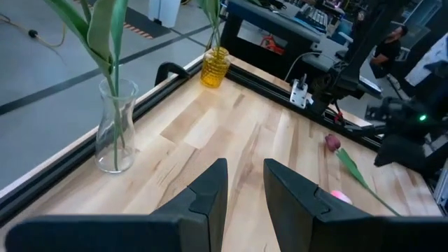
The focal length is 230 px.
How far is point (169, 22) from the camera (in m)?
3.071
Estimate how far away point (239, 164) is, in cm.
45.1
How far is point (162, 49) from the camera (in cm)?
257.5
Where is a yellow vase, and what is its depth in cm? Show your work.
Pixel: (217, 62)
Edges: (212, 87), (218, 47)
Size in pixels = √((218 − 212)² + (87 − 47)²) = 40 px
Real size ≈ 10.7 cm
Distance = focal length × real size ÷ size in pixels = 230 × 10.7 ÷ 40 = 61.5 cm
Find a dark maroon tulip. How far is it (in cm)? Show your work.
Pixel: (333, 143)
Edges: (326, 136), (338, 149)
Size in pixels = √((338 − 326)² + (149 − 136)²) = 18 px
Real size ≈ 4.4 cm
Distance = focal length × real size ÷ size in pixels = 230 × 4.4 ÷ 18 = 56.2 cm
